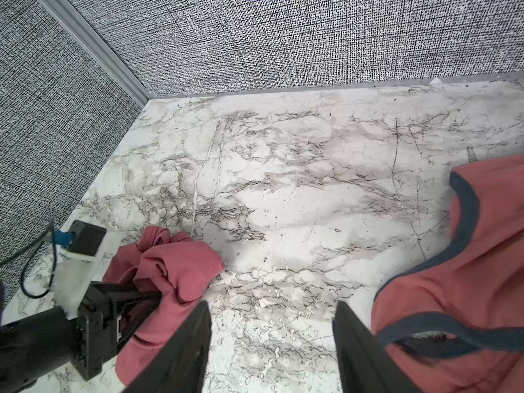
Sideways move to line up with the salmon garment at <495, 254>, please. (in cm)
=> Right: 21.2 cm.
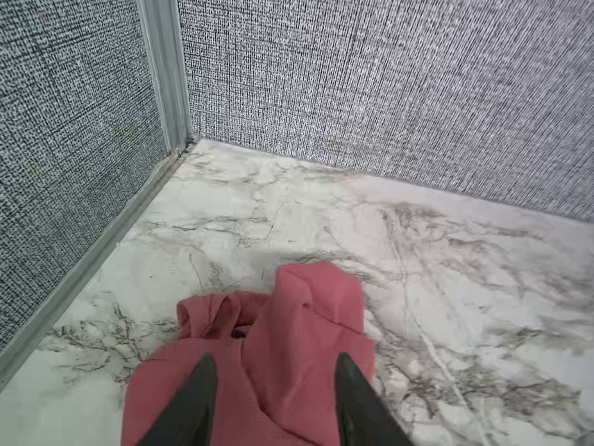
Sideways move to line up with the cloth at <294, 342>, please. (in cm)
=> Right: 1.6 cm.
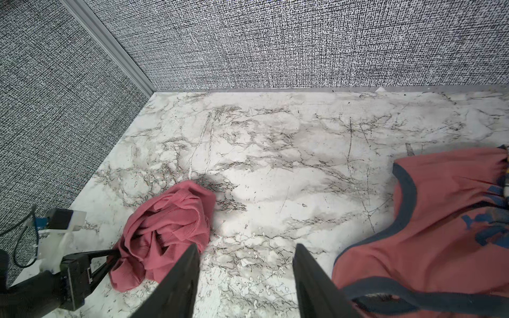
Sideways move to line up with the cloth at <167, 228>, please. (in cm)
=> Left: 14.5 cm.
